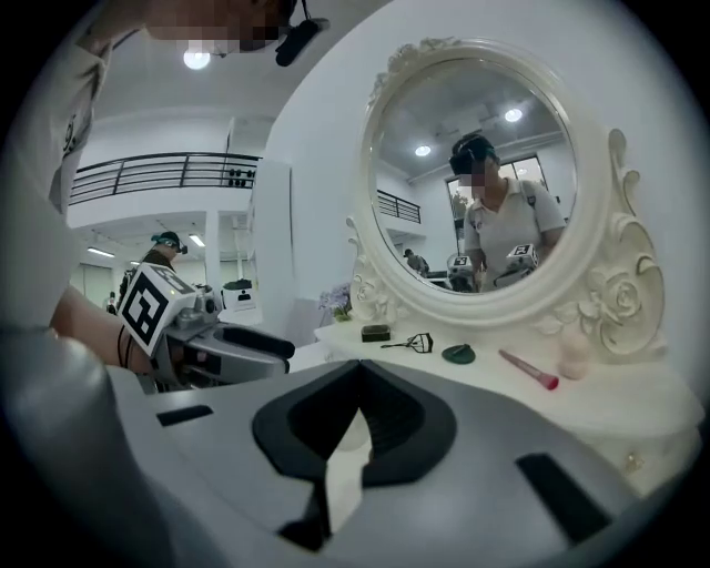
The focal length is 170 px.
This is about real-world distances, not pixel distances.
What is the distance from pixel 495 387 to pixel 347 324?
396mm

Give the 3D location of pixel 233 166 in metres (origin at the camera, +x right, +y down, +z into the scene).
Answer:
(-2.275, -2.096, 2.300)

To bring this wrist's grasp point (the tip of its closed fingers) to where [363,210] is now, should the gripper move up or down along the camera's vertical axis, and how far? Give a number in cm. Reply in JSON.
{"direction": "up", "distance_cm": 24.2}

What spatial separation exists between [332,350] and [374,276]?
21.1cm

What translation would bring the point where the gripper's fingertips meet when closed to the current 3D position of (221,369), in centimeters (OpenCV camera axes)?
(-11.7, 2.7, 1.1)

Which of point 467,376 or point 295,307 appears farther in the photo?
point 295,307

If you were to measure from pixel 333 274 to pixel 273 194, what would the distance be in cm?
77.6

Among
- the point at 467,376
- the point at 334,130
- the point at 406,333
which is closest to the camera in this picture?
the point at 467,376

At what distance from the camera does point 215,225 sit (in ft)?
7.065

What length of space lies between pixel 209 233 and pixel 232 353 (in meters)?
3.116

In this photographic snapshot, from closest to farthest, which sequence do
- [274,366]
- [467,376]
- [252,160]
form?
[274,366] → [467,376] → [252,160]

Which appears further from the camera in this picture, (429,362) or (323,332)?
(323,332)

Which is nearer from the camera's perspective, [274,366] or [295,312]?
[274,366]

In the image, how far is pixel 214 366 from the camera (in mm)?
116

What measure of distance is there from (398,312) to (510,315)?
8.87 inches

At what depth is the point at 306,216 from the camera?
84.1 centimetres

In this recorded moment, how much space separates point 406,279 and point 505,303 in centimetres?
18.8

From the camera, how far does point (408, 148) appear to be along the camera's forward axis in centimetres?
34.5

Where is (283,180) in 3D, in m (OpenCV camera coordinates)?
(-0.516, -0.700, 1.005)

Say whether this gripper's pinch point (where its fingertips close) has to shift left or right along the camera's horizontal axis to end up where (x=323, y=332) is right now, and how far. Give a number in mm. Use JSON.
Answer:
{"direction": "left", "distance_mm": 91}

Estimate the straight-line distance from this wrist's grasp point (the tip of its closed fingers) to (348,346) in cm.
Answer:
25.8

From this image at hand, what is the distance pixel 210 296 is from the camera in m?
0.168

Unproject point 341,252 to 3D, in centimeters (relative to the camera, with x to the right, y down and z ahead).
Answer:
(-6.3, -10.8, 61.2)

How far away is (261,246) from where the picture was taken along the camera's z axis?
3.072 ft

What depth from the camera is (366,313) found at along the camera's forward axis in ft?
1.505

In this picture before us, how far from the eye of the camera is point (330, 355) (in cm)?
39.9

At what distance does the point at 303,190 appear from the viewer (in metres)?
0.868
